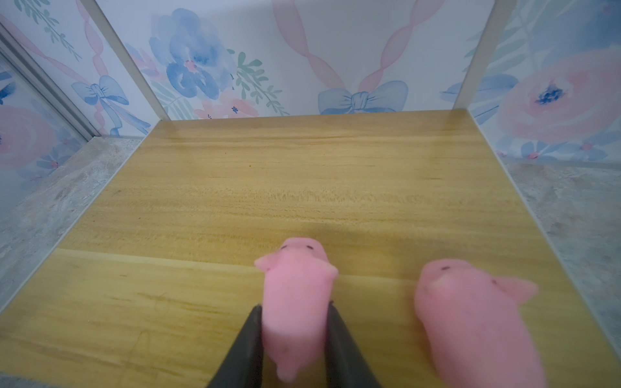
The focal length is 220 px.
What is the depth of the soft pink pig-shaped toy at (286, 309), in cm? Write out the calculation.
True size: about 2.5 cm
Opposite edges: (262, 312), (328, 306)
Size in the image = sqrt((328 - 262)^2 + (312 - 306)^2) = 66 px
Depth = focal length * true size / size in the image = 220 * 2.5 / 66 = 8.3 cm
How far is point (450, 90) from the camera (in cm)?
32.6
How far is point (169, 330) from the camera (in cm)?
10.7
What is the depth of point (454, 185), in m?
0.136
